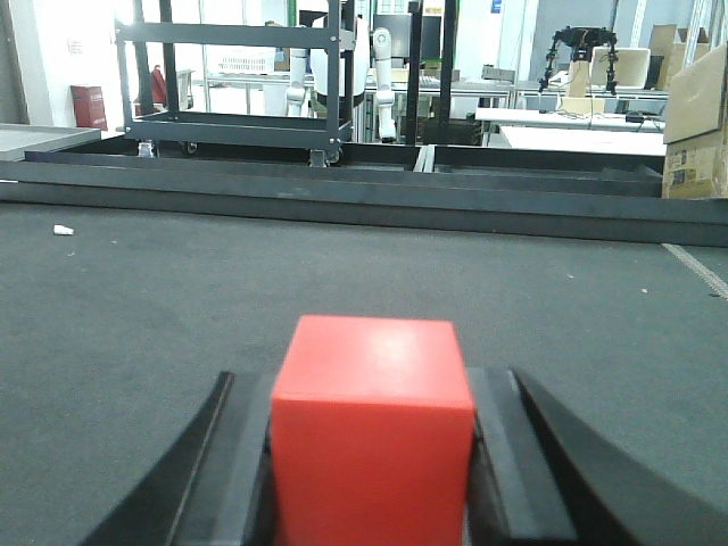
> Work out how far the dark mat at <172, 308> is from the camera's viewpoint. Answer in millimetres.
679
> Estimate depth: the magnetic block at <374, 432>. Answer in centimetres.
8.7
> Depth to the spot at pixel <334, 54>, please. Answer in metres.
1.506
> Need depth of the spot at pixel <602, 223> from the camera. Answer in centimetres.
93.3
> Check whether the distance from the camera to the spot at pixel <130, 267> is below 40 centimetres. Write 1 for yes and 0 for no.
0
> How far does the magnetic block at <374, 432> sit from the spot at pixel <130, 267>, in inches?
30.7
